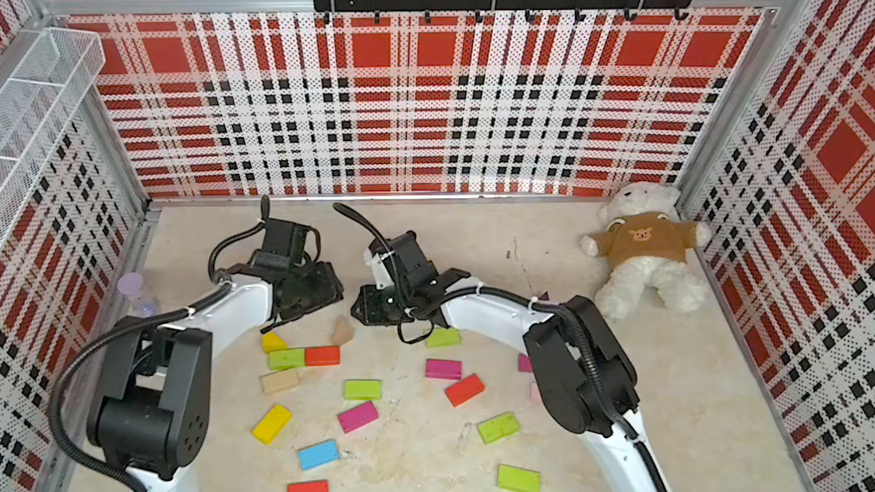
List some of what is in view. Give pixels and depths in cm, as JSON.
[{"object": "natural wood triangle block", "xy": [343, 330], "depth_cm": 102.8}, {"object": "white teddy bear brown shirt", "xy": [643, 242], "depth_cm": 105.8}, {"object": "magenta rectangular block", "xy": [351, 420], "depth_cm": 91.8}, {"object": "natural wood rectangular block", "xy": [270, 381], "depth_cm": 95.9}, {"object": "blue rectangular block", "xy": [315, 454], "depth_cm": 88.7}, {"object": "red block", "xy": [462, 391], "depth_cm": 95.3}]
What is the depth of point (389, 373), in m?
0.98
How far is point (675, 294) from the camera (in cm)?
96.8
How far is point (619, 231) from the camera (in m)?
1.09
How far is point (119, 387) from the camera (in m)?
0.52
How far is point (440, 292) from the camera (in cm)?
77.7
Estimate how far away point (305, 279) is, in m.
0.87
